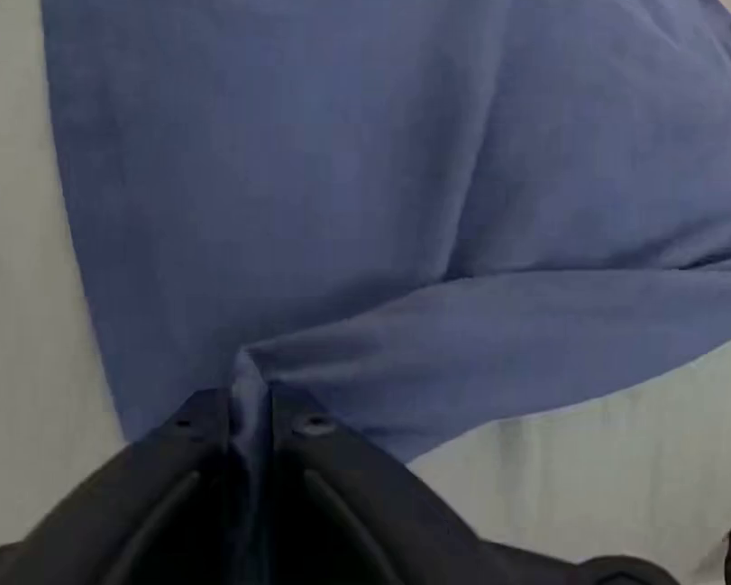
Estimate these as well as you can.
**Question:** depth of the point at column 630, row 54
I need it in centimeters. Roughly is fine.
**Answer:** 27 centimeters.

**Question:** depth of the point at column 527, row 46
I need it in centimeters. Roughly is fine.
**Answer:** 23 centimeters.

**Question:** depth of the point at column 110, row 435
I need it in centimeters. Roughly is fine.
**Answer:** 12 centimeters.

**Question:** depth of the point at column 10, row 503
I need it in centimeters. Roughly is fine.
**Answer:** 10 centimeters.

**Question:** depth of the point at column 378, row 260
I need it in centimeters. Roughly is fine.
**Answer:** 17 centimeters.

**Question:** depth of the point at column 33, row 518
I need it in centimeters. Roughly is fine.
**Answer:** 10 centimeters.

